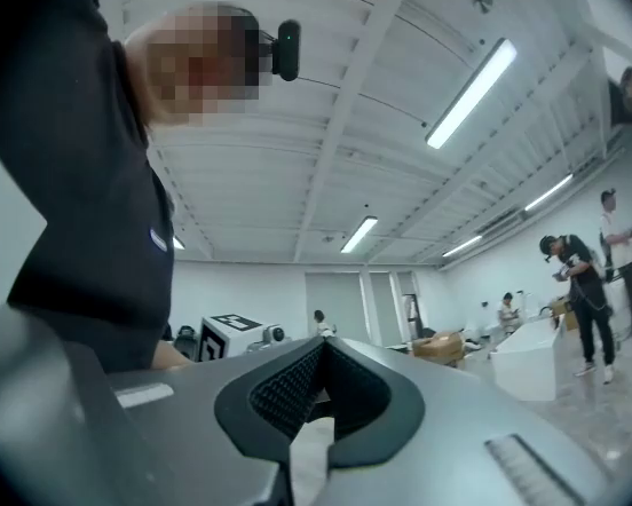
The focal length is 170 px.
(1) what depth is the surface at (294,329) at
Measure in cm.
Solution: 346.6 centimetres
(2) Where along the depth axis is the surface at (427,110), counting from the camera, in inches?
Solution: 44.6 inches
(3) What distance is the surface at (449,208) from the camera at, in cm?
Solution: 238.2 centimetres
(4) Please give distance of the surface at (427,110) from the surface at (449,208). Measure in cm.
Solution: 183.5 centimetres
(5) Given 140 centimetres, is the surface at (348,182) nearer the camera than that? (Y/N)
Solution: N
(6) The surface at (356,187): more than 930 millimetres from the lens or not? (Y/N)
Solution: Y
